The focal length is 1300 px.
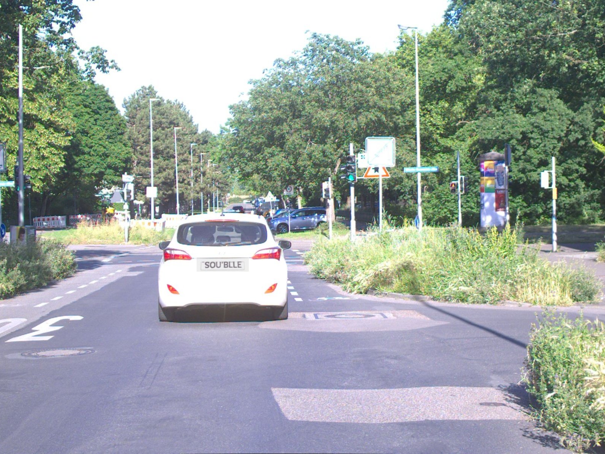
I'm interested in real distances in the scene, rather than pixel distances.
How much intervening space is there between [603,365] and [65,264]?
22.9m

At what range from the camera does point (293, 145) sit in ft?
253

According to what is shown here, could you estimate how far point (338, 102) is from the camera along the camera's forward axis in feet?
239

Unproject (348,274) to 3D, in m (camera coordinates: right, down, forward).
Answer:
(0.97, 1.01, 27.72)

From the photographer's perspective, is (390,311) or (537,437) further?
(390,311)

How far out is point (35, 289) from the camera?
2708cm

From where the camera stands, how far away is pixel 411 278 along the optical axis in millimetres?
22435

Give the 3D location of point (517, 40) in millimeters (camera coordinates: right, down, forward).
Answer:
(7187, -6180, 43400)

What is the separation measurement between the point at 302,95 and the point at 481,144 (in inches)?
497

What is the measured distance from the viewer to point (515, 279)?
20.8 m

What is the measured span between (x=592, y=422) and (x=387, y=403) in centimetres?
251

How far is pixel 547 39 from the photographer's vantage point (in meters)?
44.0

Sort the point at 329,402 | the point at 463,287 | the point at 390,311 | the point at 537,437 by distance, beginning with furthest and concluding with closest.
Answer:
1. the point at 463,287
2. the point at 390,311
3. the point at 329,402
4. the point at 537,437

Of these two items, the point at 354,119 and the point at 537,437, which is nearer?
the point at 537,437

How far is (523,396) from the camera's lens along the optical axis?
34.0 ft

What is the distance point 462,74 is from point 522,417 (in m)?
71.7

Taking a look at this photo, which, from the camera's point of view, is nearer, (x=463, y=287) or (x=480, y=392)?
(x=480, y=392)

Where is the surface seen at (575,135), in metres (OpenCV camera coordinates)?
(15.39, -5.14, 73.37)

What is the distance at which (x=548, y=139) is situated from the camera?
242 ft

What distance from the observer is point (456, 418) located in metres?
9.23

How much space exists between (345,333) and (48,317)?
542 centimetres

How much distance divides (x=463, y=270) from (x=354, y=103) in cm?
5350

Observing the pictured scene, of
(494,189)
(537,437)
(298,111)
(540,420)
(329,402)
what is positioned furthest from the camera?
(298,111)
